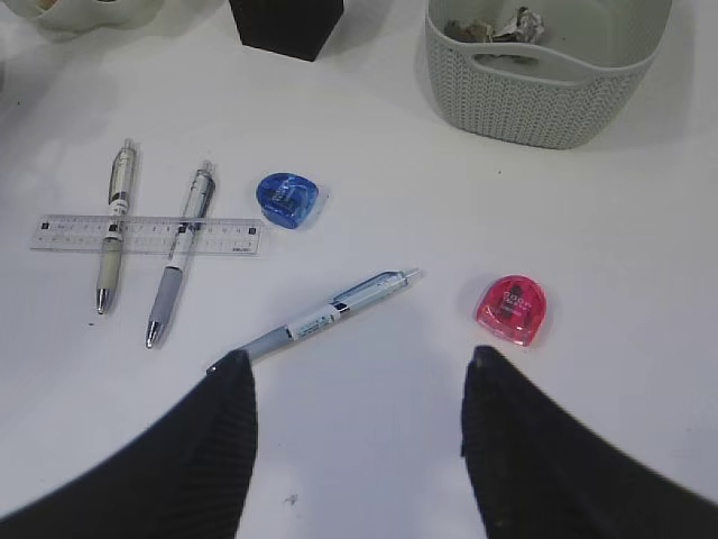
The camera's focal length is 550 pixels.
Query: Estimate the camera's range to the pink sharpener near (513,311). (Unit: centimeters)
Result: 33.7 cm
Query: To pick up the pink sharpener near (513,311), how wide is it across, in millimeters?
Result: 37 mm
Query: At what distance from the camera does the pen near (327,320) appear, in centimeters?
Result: 34.9 cm
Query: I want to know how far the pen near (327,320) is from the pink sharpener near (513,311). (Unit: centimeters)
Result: 11.5 cm
